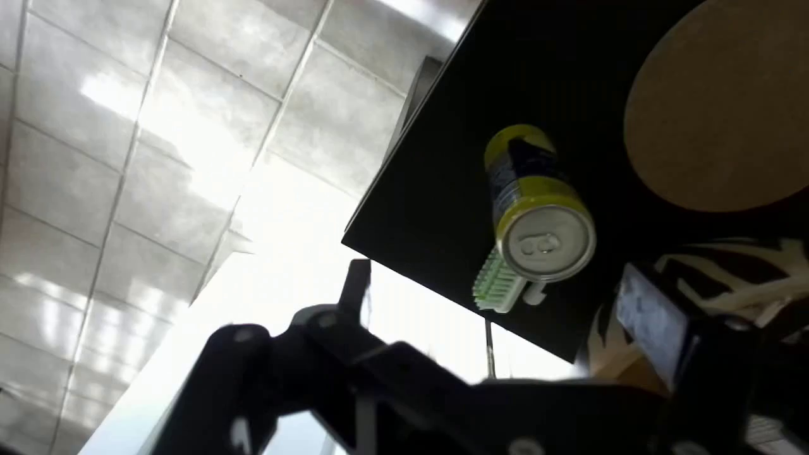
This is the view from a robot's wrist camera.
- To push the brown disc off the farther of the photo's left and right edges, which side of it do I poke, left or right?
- right
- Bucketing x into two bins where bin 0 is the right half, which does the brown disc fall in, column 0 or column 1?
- column 0
